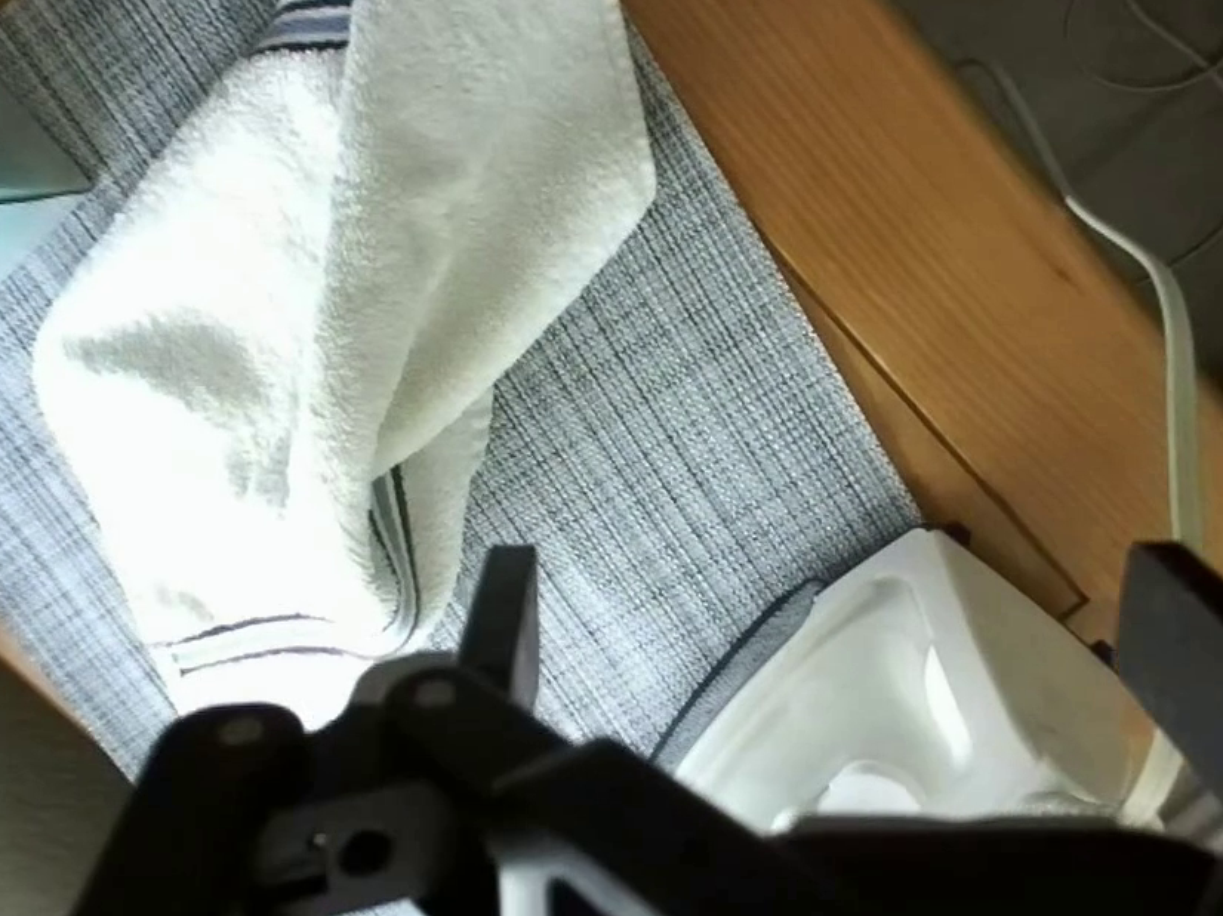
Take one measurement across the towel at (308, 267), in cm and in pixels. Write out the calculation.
Real size ≈ 14.3 cm
Edges: (139, 181), (507, 369)
Size in pixels = √((507 - 139)² + (369 - 181)²) = 413 px
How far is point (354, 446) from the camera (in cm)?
34.2
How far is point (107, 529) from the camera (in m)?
0.40
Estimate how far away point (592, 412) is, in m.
0.40
